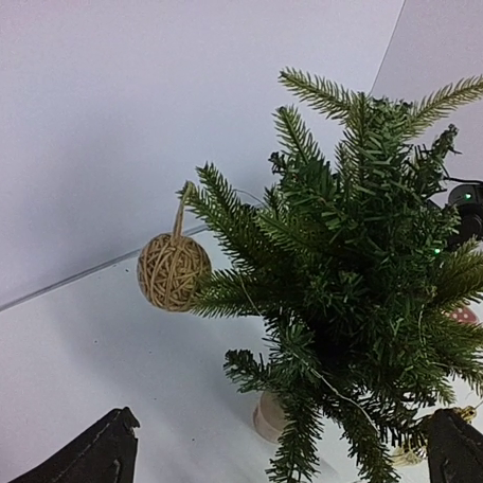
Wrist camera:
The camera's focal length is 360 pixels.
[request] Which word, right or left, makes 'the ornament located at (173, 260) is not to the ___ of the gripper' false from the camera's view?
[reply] left
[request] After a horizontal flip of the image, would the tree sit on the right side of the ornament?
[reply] no
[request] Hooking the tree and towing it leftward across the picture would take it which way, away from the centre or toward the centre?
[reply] toward the centre
